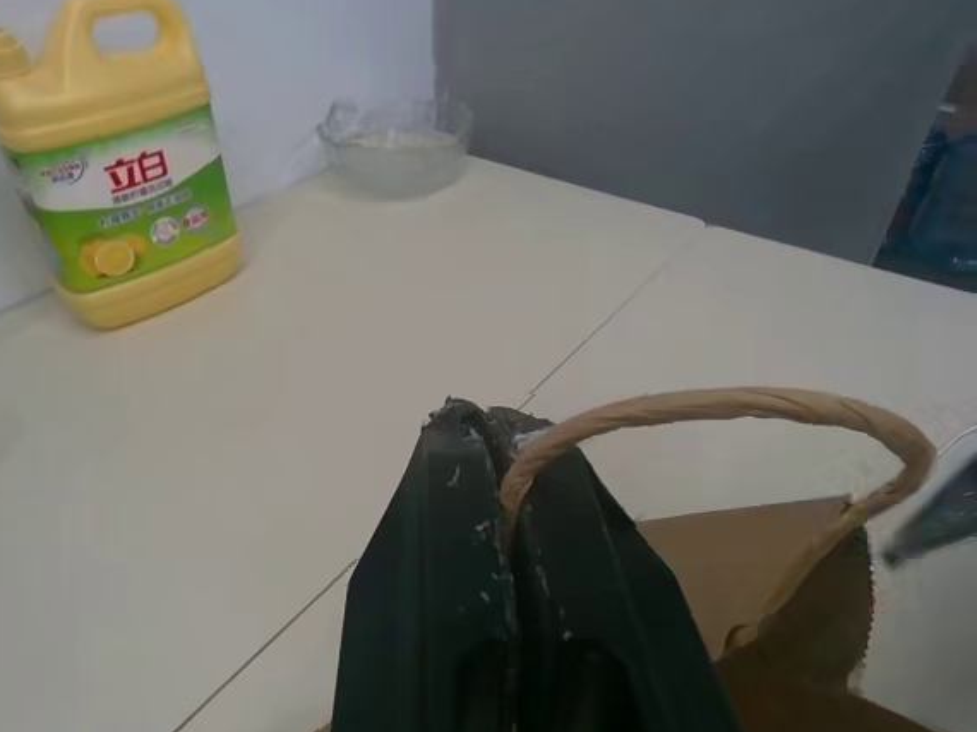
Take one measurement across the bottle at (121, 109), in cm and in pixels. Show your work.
Actual size ≈ 14.3 cm
Edge pixels: (7, 159), (203, 74)
Size in the image = sqrt((203 - 7)^2 + (159 - 74)^2) = 214 px
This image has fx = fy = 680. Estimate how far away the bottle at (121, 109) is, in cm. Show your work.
Distance from the camera = focal length * actual size / size in the image = 680 * 14.3 / 214 = 45.4 cm
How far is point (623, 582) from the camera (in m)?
0.061
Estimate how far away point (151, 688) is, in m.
0.302
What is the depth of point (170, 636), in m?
0.322
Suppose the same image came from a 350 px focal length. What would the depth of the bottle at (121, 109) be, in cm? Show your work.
Distance from the camera = focal length * actual size / size in the image = 350 * 14.3 / 214 = 23.4 cm
